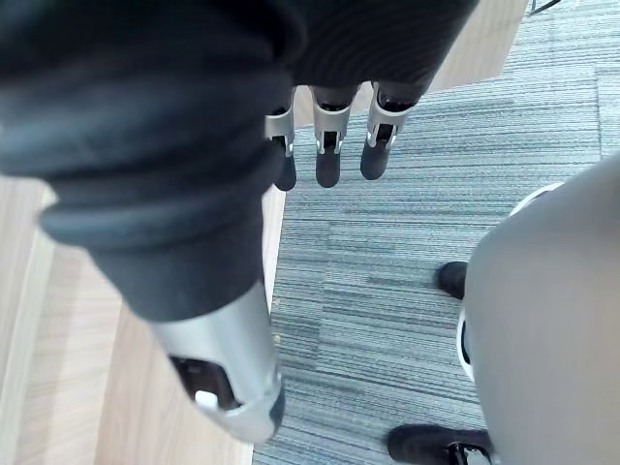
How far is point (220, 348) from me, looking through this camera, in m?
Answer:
0.05m
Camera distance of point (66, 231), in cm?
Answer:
4cm
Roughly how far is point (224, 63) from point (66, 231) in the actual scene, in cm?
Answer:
3cm
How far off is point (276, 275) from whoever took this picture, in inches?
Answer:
27in
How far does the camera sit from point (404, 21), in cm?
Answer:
6cm
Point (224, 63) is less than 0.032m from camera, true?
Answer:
No
